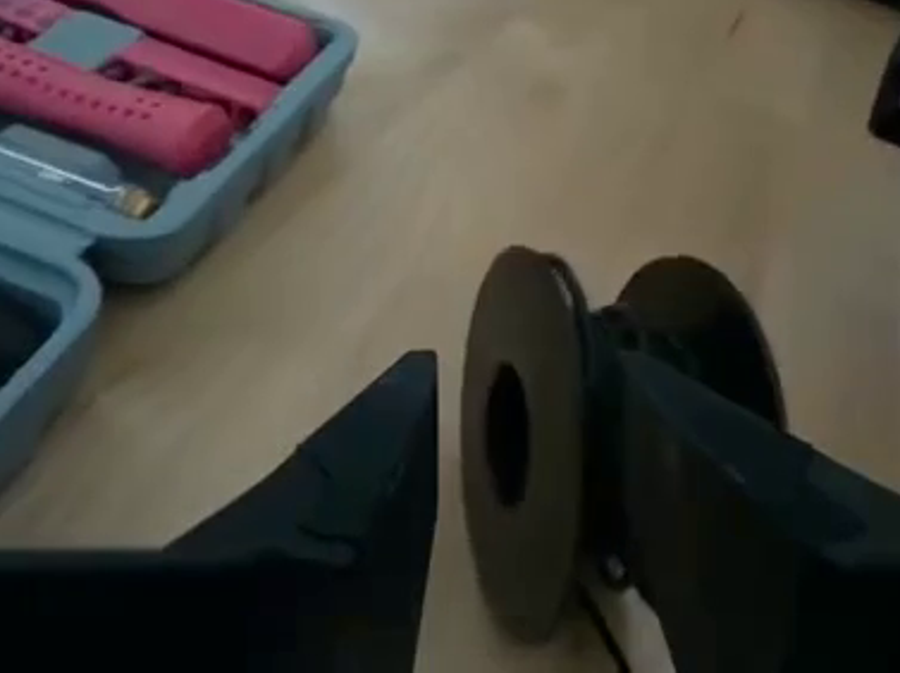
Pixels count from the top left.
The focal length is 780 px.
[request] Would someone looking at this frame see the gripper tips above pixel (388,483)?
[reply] yes
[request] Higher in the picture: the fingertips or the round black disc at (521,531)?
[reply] the fingertips
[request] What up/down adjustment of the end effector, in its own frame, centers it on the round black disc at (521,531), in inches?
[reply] down 1.3 in
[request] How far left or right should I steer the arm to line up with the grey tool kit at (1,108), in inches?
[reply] left 5.1 in
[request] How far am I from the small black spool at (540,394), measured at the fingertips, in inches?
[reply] about 0.5 in
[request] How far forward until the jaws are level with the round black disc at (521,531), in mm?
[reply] about 9 mm
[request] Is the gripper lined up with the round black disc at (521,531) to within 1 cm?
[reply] no
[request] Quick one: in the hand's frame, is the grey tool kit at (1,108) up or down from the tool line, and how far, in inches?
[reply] up 0.8 in
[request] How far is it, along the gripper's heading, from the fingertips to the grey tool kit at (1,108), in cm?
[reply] about 10.7 cm
